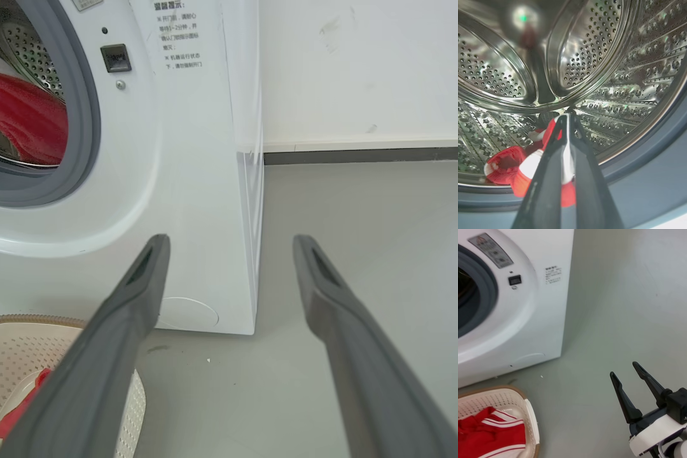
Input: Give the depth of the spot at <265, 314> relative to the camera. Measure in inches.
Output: The depth is 24.3 inches.
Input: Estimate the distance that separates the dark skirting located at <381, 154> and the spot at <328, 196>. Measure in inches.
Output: That's roughly 9.0 inches.
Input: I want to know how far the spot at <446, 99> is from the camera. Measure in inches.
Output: It's about 31.2 inches away.
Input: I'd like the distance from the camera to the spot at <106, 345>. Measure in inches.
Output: Around 2.7 inches.
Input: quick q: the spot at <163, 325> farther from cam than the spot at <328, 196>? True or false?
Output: False
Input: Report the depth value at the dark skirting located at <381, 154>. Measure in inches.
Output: Somewhere near 36.3 inches.
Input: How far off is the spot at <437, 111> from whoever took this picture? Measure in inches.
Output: About 32.2 inches.
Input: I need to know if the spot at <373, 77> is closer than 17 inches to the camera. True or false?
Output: False
